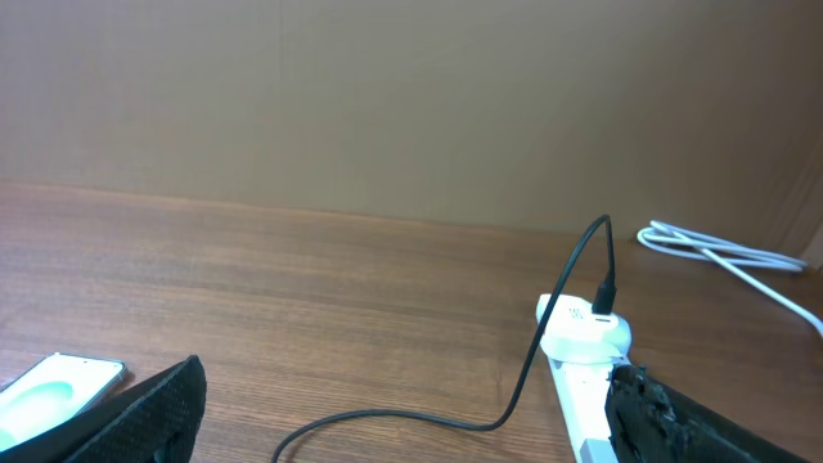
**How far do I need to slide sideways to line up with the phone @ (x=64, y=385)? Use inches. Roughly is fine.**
Roughly 10 in to the left.

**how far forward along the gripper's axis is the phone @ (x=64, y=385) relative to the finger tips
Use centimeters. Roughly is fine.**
That'd be 16 cm.

